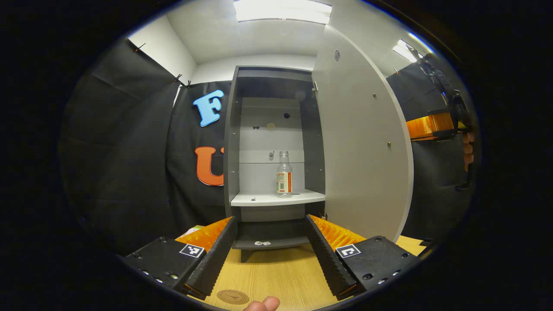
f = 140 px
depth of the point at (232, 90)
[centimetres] 43.5 centimetres
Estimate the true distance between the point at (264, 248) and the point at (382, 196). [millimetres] 408 millimetres
